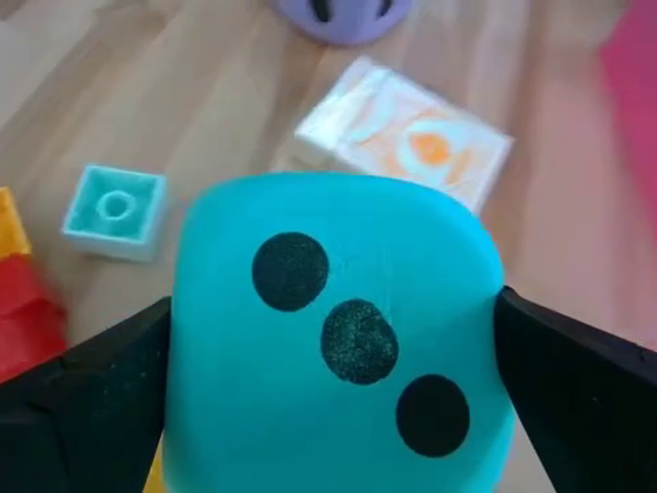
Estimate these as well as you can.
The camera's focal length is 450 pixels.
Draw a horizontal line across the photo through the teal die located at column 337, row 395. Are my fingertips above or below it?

Above

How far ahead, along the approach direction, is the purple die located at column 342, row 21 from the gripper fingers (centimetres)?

17.5 cm

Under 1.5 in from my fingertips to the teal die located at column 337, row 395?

Yep

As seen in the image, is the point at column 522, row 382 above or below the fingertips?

Below

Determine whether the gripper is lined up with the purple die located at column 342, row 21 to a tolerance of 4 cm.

Nope

